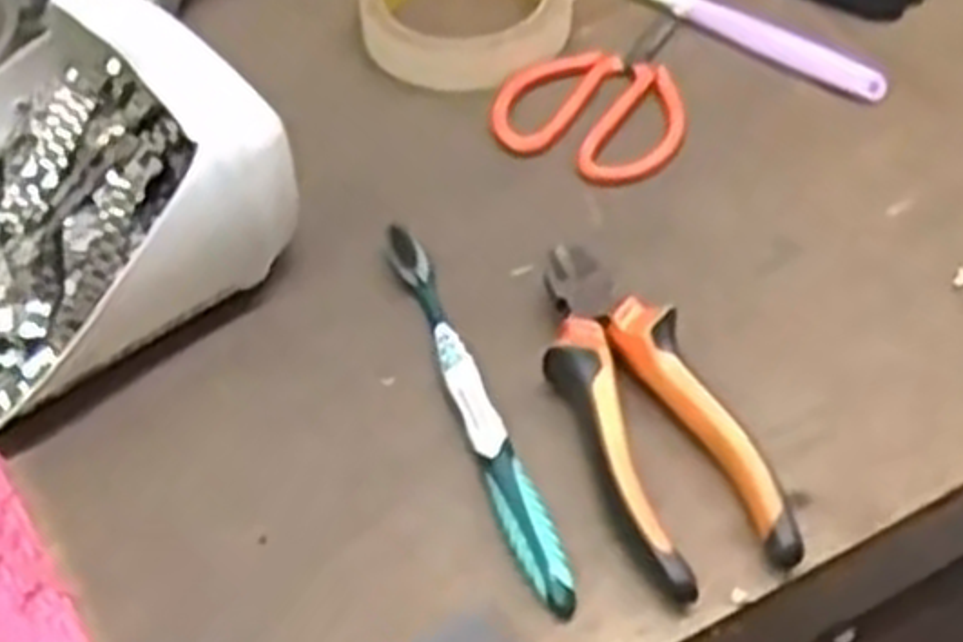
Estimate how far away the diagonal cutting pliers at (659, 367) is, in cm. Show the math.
Opposite edges: (553, 250), (792, 570)
True span across the line of sight ≈ 14.5 cm
Span in pixels = √((792 - 553)² + (570 - 250)²) = 399 px
Focal length ≈ 1410 px
Distance = focal length × true span / span in pixels = 1410 × 14.5 / 399 = 51.2 cm
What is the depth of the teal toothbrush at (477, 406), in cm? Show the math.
Opposite edges: (390, 223), (568, 618)
True span across the line of sight ≈ 16.1 cm
Span in pixels = √((568 - 390)² + (618 - 223)²) = 433 px
Distance = focal length × true span / span in pixels = 1410 × 16.1 / 433 = 52.4 cm
